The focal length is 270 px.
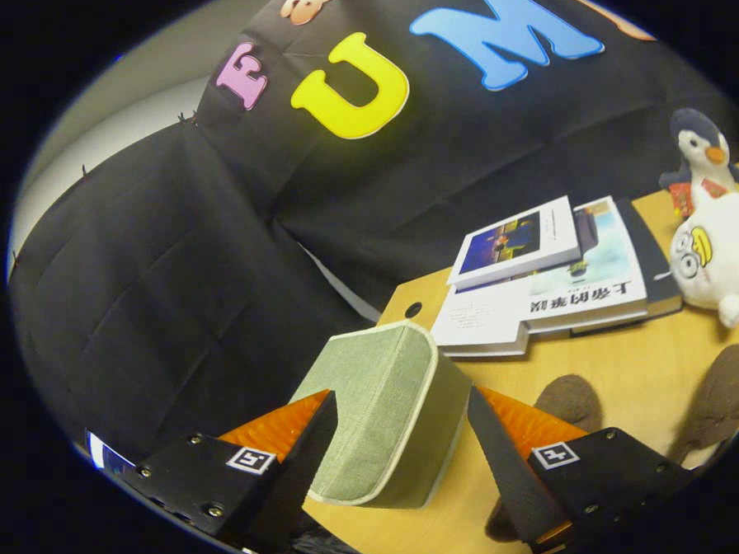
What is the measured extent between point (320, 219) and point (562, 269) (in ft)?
2.616

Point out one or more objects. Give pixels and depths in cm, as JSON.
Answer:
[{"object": "box", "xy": [383, 412], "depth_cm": 25.2}, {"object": "wooden table", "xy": [610, 365], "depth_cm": 20.8}]

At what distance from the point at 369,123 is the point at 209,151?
0.822m

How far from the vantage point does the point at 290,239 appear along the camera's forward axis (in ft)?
3.582

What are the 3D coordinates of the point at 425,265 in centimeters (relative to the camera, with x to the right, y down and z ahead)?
(17.4, -4.1, 83.7)

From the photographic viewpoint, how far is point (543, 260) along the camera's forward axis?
12.82 inches

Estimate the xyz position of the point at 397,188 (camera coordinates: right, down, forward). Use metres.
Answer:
(0.069, -0.275, 0.693)

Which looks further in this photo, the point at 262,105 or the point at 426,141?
the point at 262,105

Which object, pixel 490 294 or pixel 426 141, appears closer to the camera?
pixel 490 294

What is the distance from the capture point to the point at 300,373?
0.970 meters

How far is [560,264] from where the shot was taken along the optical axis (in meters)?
0.312

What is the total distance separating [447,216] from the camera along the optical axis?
0.674 meters

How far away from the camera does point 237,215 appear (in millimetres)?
994

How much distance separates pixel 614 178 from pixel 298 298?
3.632 feet

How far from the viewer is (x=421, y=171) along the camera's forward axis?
0.620 m

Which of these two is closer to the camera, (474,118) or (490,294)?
(490,294)

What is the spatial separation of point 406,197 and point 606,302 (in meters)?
0.586

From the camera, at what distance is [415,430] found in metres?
0.259
